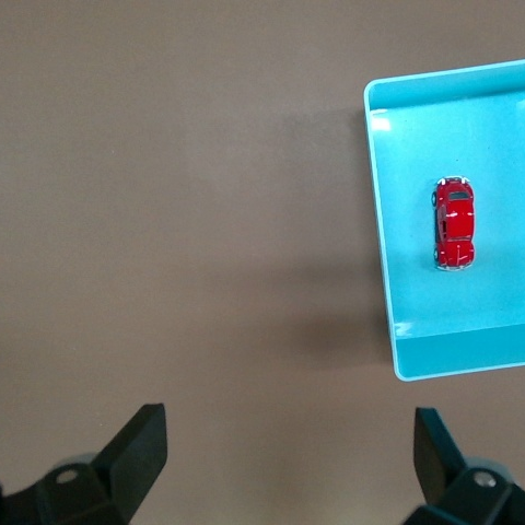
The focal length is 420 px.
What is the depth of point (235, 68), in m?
0.501
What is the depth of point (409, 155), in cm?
52.0
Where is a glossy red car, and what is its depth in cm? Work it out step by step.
Location: (452, 199)
Opposite edges: (452, 177), (455, 269)
Apparent size = sqrt((455 - 452)^2 + (269 - 177)^2) = 92 px
Actual size ≈ 11.1 cm
Distance from the camera = focal length * actual size / apparent size = 420 * 11.1 / 92 = 50.7 cm
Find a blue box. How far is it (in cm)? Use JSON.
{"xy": [520, 126], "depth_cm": 51.2}
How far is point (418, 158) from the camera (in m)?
0.521
